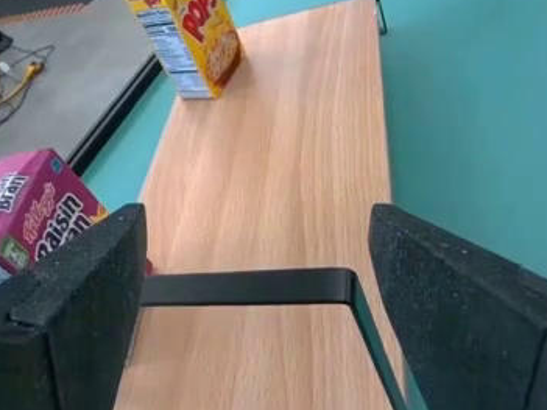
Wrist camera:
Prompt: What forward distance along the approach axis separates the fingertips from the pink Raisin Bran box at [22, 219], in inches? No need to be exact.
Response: approx. 5 inches

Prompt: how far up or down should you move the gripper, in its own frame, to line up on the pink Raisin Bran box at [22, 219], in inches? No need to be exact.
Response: down by 3 inches

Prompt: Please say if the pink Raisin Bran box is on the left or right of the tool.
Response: left

